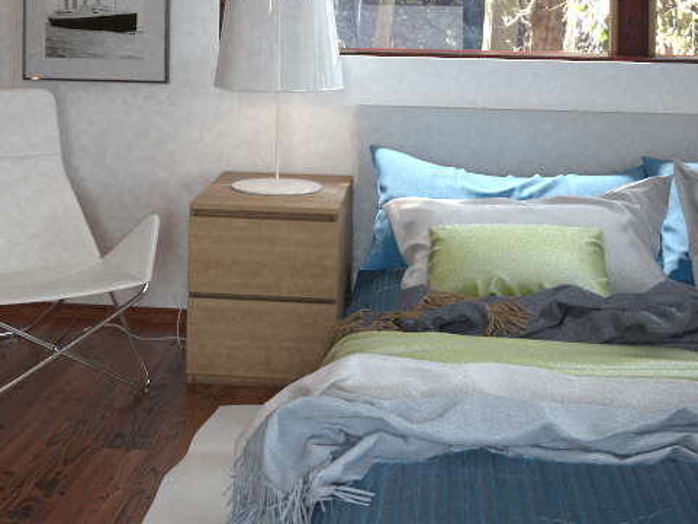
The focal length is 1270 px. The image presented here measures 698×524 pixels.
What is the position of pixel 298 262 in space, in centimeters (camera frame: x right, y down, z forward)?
(-14, 0, 366)

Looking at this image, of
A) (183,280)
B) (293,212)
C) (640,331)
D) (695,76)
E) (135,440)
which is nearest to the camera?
(640,331)

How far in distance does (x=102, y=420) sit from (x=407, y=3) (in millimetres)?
1707

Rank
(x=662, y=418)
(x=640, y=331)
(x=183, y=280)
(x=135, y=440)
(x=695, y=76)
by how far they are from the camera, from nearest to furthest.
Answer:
(x=662, y=418) → (x=640, y=331) → (x=135, y=440) → (x=695, y=76) → (x=183, y=280)

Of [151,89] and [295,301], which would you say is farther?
[151,89]

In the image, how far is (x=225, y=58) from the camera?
3748 mm

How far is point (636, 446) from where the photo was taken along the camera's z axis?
246cm

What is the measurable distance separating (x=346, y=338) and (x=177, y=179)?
1518 mm

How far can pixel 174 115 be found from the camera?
4234 mm

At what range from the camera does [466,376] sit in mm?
2587

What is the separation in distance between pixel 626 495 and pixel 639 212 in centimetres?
151

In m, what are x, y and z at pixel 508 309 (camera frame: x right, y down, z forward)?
(0.37, 0.10, 3.11)

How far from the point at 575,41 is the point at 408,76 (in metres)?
0.58

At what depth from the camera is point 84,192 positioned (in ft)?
14.1

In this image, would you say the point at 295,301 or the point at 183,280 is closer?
the point at 295,301

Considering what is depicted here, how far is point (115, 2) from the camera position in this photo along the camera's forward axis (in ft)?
13.5

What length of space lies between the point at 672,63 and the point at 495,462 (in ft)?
6.84

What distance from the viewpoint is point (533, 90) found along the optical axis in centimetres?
413

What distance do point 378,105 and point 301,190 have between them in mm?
507

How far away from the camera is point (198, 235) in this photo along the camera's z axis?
12.0 ft

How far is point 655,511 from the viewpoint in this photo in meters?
2.24

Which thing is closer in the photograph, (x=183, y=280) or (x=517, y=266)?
(x=517, y=266)

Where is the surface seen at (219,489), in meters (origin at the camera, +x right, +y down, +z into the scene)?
(-0.29, 0.49, 3.00)
